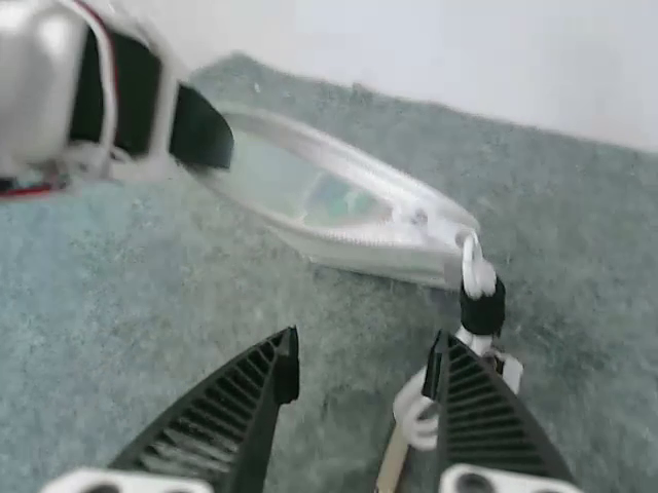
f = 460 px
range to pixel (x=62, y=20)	13 cm
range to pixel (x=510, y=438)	9 cm
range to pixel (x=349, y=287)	38 cm
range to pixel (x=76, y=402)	35 cm
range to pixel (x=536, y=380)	32 cm
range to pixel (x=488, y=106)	55 cm
